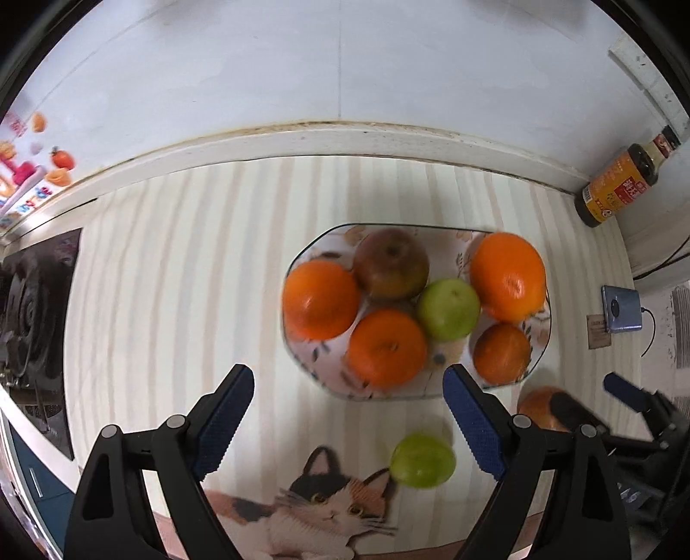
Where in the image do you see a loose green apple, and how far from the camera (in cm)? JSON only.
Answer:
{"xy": [423, 460], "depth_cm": 17.7}

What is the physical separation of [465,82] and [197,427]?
326 mm

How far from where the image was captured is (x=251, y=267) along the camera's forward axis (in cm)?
25.9

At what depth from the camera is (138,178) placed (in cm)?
27.8

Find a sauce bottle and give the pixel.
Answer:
(621, 190)

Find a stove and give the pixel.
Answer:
[30, 319]

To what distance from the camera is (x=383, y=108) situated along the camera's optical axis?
23.4 centimetres

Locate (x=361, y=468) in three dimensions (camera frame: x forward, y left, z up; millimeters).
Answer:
(214, -14, -169)

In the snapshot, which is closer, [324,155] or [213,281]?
[213,281]

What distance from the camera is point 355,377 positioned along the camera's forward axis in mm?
221

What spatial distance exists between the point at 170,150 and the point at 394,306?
13.25 inches

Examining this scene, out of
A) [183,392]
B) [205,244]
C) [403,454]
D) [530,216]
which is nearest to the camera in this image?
[403,454]

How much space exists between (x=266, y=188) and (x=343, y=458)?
30.0 centimetres

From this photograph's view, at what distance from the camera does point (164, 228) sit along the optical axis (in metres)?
0.268

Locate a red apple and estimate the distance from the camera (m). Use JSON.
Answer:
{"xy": [537, 409], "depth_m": 0.191}

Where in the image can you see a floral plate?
(440, 374)

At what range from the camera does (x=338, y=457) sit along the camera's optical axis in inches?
8.53

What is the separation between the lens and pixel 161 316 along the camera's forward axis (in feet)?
0.797

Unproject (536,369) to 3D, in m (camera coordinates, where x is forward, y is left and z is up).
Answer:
(0.238, -0.218, -0.088)

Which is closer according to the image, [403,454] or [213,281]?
[403,454]

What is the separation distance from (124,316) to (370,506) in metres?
0.355

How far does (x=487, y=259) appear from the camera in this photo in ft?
0.644

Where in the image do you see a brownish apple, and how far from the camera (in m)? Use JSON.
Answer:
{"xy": [390, 263], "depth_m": 0.195}
